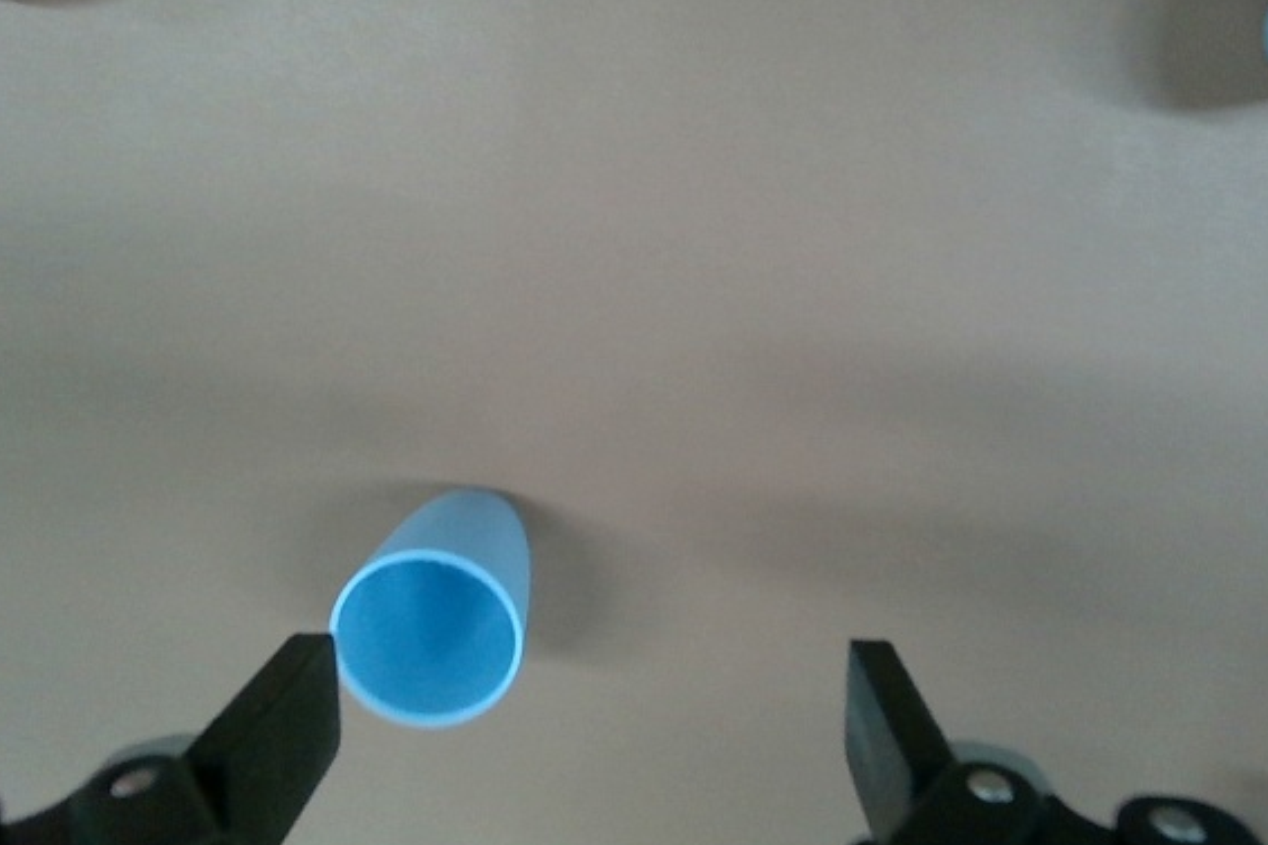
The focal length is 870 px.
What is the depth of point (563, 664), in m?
0.470
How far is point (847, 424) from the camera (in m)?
0.437
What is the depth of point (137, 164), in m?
0.420
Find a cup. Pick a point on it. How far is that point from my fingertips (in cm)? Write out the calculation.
Where the fingertips would meet: at (600, 660), depth: about 16.4 cm
Cup: at (431, 619), depth: about 41.3 cm
Ahead = object depth - fingertip depth = 41.3 - 16.4 = 24.9 cm
Right of the fingertips: about -9.7 cm
Down from the fingertips: about 7.2 cm
Distance = sqrt(ahead^2 + right^2 + down^2) = sqrt(24.9^2 + (-9.7)^2 + 7.2^2) = 27.7 cm
